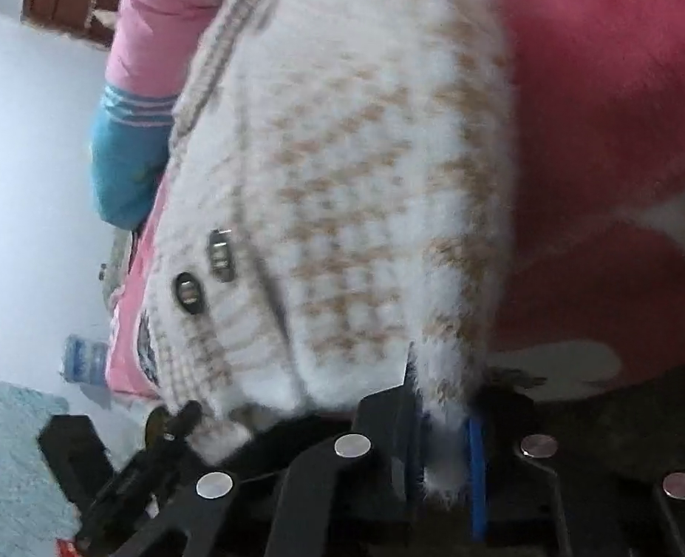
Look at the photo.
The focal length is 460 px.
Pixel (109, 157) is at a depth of 84.7 centimeters.
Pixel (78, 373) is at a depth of 179.9 centimeters.
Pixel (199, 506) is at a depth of 7.3 centimeters.
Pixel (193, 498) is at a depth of 7.5 centimeters.
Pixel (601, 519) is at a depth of 5.6 centimeters.
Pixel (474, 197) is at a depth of 9.6 centimeters.
